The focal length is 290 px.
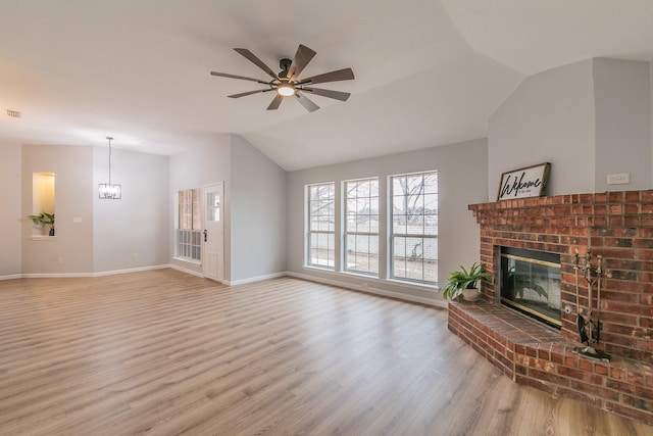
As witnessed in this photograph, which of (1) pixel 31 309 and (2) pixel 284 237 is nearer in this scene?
(1) pixel 31 309

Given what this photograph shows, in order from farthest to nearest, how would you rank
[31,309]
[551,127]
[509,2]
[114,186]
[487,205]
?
1. [114,186]
2. [31,309]
3. [487,205]
4. [551,127]
5. [509,2]

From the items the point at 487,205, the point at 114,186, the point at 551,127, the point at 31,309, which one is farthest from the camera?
the point at 114,186

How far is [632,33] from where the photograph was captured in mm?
2125

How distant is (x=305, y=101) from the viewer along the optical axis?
3201 millimetres

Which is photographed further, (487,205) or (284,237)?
(284,237)

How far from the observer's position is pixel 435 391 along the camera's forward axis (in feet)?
7.47

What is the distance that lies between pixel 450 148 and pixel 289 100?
98.2 inches

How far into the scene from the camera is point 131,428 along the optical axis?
1866mm

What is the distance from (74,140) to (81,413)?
639cm

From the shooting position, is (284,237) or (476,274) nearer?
(476,274)

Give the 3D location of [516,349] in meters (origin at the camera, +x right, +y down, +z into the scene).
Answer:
(1.62, 1.12, 2.45)

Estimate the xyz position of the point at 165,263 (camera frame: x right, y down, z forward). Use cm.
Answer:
(-436, 125, 781)

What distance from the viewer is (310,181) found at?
6.34m

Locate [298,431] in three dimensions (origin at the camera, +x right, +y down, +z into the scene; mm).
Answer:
(-181, 1373, 1854)

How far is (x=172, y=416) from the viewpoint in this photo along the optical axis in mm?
1983

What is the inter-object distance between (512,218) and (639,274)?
106 centimetres

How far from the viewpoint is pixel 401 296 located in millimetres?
4844

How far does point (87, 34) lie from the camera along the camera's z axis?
8.32 feet

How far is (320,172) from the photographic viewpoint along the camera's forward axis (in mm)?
6164

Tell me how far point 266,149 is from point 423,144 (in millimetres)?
3232

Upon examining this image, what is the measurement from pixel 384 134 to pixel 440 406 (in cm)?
366

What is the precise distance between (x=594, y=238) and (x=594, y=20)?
1641 mm
